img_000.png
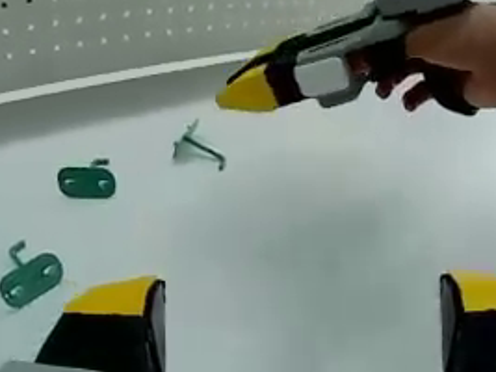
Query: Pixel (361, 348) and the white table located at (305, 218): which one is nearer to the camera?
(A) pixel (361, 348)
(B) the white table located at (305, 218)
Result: A
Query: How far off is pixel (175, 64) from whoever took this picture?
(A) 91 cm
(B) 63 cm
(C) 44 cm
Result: C
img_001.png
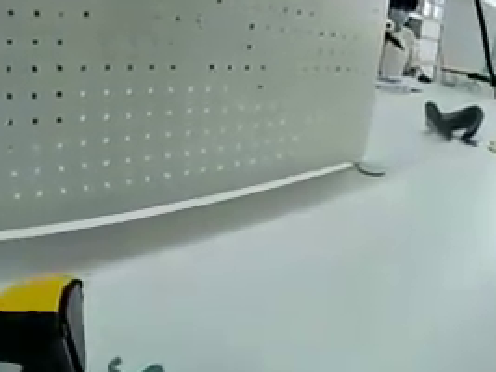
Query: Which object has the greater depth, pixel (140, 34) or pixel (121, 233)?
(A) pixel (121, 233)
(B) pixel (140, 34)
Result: A
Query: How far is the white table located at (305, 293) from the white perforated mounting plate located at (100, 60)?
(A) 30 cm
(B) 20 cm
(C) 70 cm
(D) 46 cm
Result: A
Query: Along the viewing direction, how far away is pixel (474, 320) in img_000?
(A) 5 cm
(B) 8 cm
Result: B
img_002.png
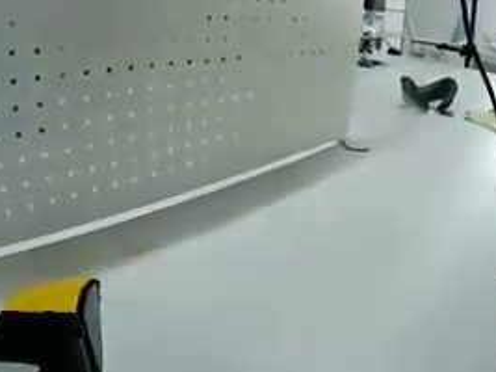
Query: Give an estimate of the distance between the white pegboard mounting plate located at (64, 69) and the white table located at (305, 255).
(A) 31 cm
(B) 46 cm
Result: A
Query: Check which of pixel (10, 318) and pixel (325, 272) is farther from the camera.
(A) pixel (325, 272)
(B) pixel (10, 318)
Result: A
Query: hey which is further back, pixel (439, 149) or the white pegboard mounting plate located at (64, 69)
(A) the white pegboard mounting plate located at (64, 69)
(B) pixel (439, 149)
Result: B
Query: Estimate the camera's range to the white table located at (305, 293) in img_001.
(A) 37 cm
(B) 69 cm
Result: A
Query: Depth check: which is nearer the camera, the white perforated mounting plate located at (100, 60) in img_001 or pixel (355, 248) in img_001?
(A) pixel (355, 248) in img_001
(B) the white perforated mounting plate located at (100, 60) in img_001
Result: B
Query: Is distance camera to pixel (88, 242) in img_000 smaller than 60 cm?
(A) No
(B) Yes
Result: B
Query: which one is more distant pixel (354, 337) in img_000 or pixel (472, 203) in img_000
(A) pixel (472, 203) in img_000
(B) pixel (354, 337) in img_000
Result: A
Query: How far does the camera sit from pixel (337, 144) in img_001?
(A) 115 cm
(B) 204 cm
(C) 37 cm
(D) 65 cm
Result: D
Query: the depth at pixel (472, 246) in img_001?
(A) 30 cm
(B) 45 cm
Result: B
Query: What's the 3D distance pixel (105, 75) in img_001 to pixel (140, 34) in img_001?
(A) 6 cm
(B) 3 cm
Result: A
